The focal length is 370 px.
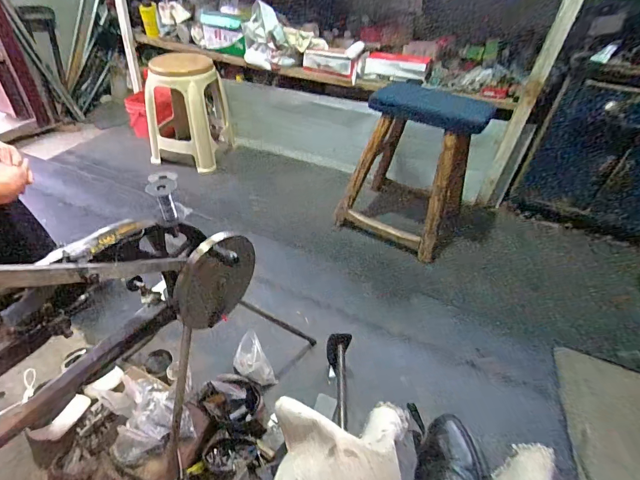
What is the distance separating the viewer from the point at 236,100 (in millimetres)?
1682

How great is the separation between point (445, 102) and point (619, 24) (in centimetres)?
41.4

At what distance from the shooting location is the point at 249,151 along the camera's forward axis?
1812 mm

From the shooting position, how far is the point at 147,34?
156.2cm

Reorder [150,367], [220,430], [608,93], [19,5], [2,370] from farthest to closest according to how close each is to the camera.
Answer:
[19,5], [608,93], [150,367], [220,430], [2,370]

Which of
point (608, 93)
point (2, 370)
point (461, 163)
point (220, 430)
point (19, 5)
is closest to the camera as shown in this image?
point (2, 370)

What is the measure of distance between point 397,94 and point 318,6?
1.482ft

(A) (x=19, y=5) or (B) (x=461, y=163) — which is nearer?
(B) (x=461, y=163)

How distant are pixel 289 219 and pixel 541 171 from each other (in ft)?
2.91

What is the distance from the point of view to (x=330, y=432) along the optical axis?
46.1 centimetres

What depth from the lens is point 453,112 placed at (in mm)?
1202

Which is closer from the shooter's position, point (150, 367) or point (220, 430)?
point (220, 430)

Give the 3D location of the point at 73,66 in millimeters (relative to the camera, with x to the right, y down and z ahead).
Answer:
(-1191, -840, 1651)

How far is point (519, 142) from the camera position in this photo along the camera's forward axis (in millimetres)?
1228

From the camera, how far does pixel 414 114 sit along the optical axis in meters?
1.33

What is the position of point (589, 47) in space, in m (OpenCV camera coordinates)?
(0.696, -0.505, 1.049)

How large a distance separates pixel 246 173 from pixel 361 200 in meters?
0.66

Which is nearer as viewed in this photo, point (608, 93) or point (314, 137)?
point (608, 93)

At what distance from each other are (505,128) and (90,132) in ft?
5.95

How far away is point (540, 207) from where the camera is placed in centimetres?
123.1

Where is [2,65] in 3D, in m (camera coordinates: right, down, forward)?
(-1.363, -0.748, 1.432)

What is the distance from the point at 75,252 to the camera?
40.0 centimetres

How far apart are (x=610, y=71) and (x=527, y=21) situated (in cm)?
25.1
